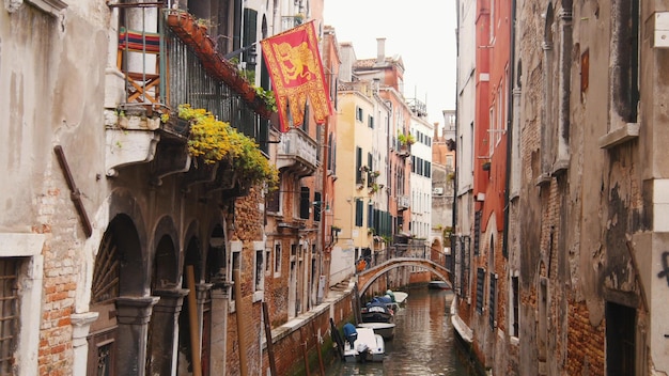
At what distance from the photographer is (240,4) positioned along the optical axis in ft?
39.9

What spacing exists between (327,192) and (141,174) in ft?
65.8

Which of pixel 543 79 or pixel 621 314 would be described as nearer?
pixel 621 314

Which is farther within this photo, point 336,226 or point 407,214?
point 407,214

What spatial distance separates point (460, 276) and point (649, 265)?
2208 centimetres

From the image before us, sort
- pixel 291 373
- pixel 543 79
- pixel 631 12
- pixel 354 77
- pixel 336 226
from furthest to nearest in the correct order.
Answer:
1. pixel 354 77
2. pixel 336 226
3. pixel 291 373
4. pixel 543 79
5. pixel 631 12

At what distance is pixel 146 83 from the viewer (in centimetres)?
811

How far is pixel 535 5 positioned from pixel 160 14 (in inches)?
229

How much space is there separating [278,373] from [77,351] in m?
10.2

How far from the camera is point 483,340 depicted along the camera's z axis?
1861 cm

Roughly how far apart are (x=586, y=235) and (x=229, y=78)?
4.83m

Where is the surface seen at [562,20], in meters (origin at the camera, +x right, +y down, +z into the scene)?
(2.50, -1.83, 9.34)

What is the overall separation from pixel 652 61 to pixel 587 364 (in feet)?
10.8

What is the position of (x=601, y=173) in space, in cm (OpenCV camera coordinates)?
(227, -12, 724)

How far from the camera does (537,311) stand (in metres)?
11.4

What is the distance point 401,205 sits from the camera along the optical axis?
170 ft

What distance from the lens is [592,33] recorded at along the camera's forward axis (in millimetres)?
7742

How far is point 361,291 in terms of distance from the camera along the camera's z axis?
3612 centimetres

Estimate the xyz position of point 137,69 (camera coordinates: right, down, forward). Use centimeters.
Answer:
(-187, -112, 806)

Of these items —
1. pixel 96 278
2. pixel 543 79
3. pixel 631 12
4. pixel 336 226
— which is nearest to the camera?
pixel 631 12

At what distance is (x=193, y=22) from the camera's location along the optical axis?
857cm

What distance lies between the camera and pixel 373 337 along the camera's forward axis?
26.2 metres

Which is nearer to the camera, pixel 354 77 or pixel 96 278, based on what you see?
pixel 96 278
